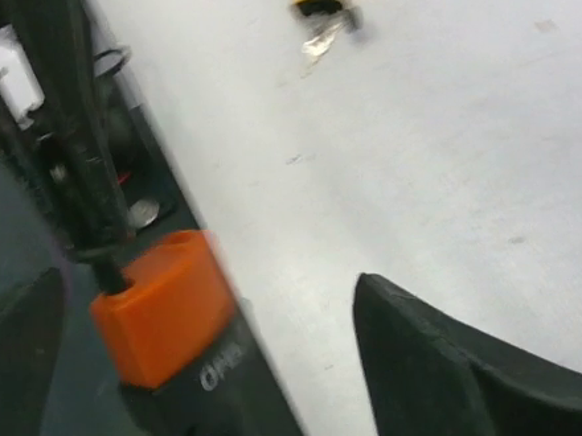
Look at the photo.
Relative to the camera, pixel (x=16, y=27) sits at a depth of 4.6 inches.
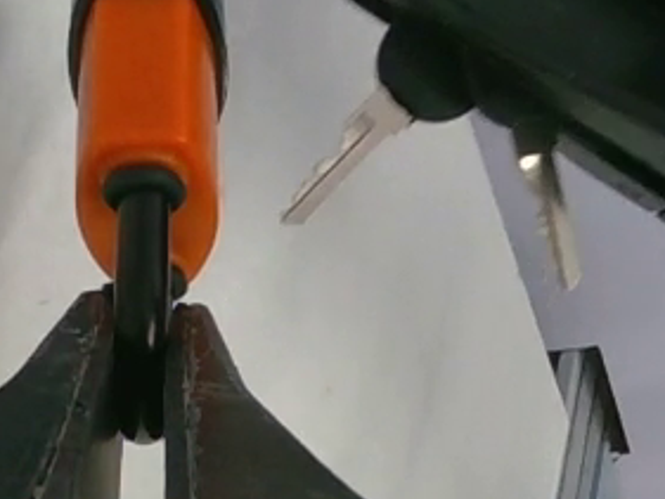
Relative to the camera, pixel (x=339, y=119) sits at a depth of 13.0 inches.
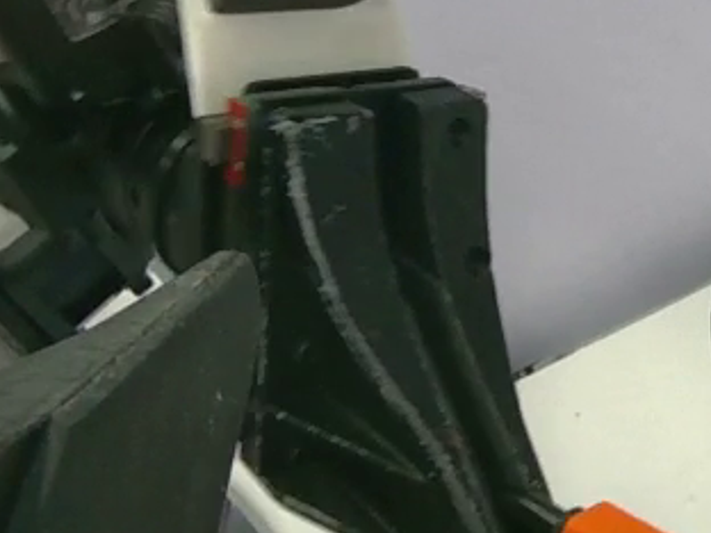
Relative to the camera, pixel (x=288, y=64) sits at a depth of 9.3 inches.
